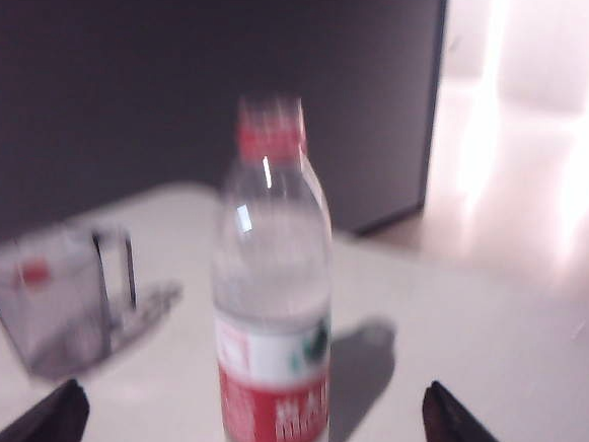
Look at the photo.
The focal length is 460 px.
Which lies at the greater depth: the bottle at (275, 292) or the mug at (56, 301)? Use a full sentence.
Measured from the camera, the farther of the bottle at (275, 292) and the mug at (56, 301) is the mug.
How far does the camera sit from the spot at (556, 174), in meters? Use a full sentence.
From where the picture was taken, the spot at (556, 174) is about 3.141 meters away.
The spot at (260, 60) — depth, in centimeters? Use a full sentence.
In this image, the depth of the spot at (260, 60) is roughly 150.2 centimeters.
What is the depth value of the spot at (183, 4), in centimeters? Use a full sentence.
Measured from the camera, the spot at (183, 4) is 126.3 centimeters away.
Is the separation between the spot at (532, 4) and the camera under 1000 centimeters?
Yep.
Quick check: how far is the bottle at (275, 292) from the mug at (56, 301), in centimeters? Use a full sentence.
Measured point to point, the bottle at (275, 292) and the mug at (56, 301) are 19.8 centimeters apart.
